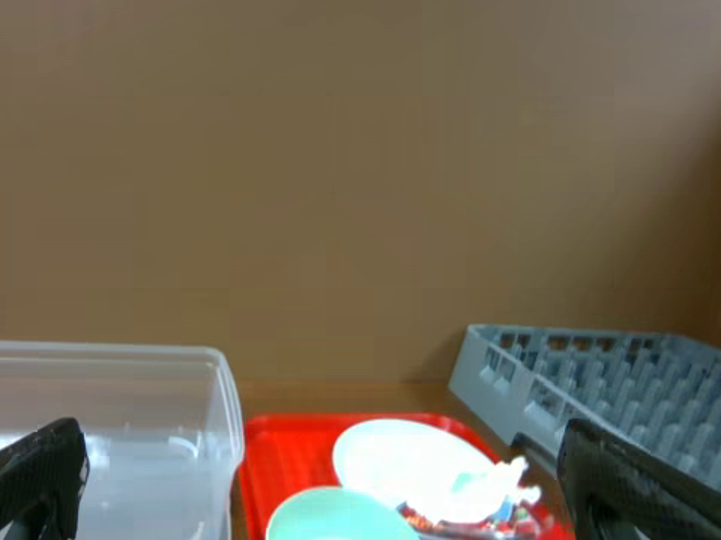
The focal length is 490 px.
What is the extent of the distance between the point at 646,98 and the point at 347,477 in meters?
0.693

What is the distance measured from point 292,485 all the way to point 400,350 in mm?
304

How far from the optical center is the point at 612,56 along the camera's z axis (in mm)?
710

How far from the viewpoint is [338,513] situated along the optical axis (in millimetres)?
414

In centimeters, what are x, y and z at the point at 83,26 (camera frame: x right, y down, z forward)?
(-28.6, -25.2, 48.0)

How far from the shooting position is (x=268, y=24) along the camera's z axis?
0.541m

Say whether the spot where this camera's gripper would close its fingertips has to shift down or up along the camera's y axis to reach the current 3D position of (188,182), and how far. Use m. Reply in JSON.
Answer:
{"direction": "up", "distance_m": 0.138}

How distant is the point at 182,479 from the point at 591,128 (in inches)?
27.80

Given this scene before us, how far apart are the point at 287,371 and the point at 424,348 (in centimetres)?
21.3

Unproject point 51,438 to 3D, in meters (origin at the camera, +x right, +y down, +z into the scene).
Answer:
(-0.053, 0.029, 0.080)

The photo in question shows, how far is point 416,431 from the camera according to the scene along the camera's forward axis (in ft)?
1.929

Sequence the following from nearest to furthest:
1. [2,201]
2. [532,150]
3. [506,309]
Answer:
[2,201] < [532,150] < [506,309]

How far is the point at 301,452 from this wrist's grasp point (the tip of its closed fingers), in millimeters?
473

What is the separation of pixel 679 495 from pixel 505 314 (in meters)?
0.745

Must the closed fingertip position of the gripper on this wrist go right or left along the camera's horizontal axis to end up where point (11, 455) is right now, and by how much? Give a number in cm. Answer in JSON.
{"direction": "left", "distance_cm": 4.7}

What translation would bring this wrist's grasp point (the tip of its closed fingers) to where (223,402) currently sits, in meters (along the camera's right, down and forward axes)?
(-0.117, 0.086, 0.336)

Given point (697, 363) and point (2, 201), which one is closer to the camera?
point (2, 201)

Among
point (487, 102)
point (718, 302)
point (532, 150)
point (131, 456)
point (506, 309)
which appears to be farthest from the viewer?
point (718, 302)

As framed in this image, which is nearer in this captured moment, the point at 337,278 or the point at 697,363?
the point at 337,278

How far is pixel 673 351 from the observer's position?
0.889 metres

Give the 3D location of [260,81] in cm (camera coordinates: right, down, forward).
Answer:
(-11.6, -21.9, 55.8)

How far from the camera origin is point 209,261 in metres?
0.602

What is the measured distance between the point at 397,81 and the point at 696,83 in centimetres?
49.8

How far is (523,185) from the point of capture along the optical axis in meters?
0.726

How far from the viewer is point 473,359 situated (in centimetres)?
72.7

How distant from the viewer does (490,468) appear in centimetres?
54.4

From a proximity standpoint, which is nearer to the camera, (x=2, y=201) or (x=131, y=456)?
(x=131, y=456)
